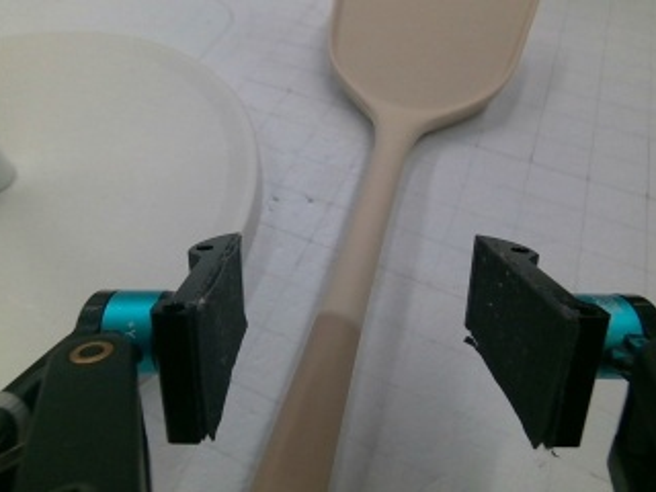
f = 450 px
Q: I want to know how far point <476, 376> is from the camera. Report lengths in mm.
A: approximately 145 mm
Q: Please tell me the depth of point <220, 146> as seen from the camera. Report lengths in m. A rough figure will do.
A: approximately 0.19 m
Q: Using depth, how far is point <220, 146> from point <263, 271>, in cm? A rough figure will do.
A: approximately 6 cm
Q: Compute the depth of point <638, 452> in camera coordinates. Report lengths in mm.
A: approximately 65 mm
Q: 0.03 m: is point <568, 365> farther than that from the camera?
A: yes
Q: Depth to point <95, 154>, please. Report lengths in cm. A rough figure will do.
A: approximately 18 cm
